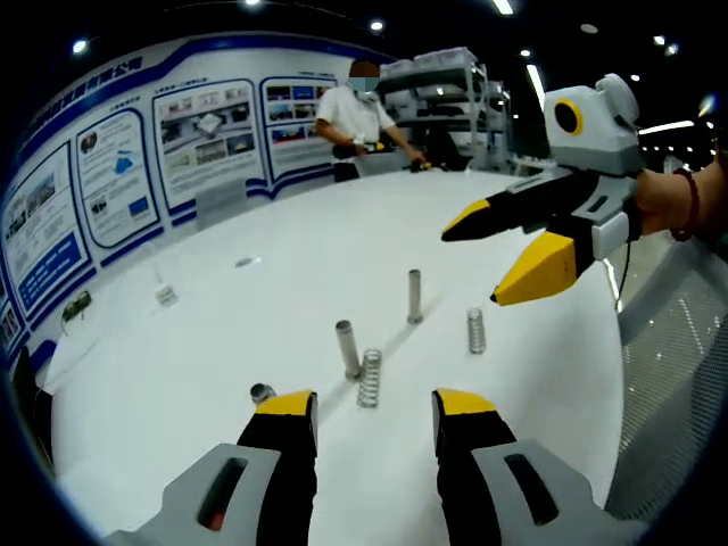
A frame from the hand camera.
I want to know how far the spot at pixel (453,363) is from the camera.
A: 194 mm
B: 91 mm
A: 194 mm
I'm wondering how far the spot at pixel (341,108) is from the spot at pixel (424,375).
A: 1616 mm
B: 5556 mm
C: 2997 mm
A: 1616 mm
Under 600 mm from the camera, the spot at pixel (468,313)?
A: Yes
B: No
A: Yes
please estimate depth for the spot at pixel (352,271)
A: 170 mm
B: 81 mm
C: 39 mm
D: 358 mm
D: 358 mm
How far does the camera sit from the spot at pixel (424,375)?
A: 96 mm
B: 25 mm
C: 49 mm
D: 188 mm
D: 188 mm
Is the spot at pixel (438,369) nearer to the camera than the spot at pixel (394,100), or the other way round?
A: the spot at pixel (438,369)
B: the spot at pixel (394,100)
A: the spot at pixel (438,369)
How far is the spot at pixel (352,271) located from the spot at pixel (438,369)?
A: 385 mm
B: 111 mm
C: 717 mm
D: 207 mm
D: 207 mm
